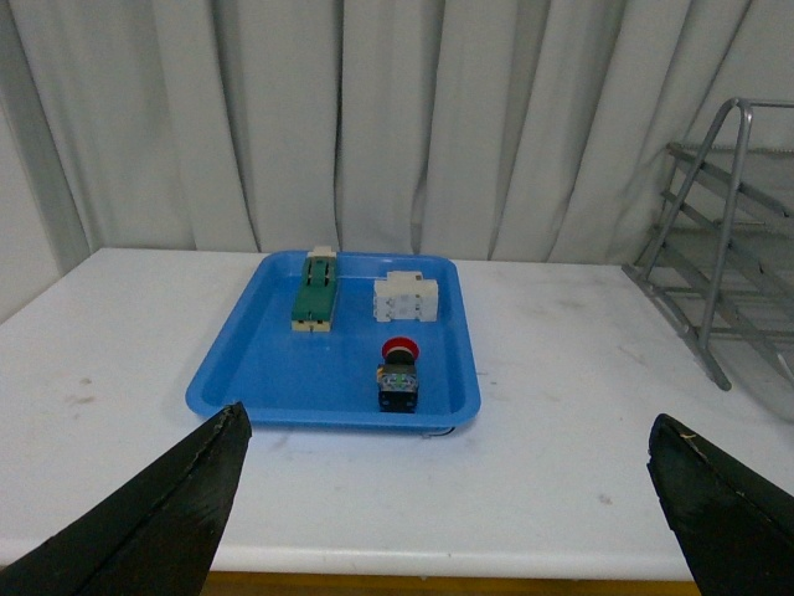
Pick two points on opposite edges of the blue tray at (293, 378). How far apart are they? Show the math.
Physical span ≈ 26.0 cm
Edge pixels: (219, 334), (469, 346)
Span in the image = √((469 - 219)² + (346 - 334)²) = 250 px
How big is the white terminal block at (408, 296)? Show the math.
Physical span ≈ 7.3 cm
Edge pixels: (375, 296), (437, 296)
Span in the image = 437 - 375 = 62 px
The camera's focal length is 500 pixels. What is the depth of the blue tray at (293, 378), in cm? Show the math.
Depth = focal length · physical span / span in the image = 500 · 26.0 / 250 = 52.0 cm
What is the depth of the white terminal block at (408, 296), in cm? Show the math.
Depth = focal length · physical span / span in the image = 500 · 7.3 / 62 = 58.9 cm
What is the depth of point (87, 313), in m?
0.598
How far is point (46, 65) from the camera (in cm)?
59.2
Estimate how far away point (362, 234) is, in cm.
71.5
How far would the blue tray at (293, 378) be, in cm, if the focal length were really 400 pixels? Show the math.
Depth = focal length · physical span / span in the image = 400 · 26.0 / 250 = 41.6 cm
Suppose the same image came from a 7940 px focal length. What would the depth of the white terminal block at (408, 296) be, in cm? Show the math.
Depth = focal length · physical span / span in the image = 7940 · 7.3 / 62 = 934.9 cm
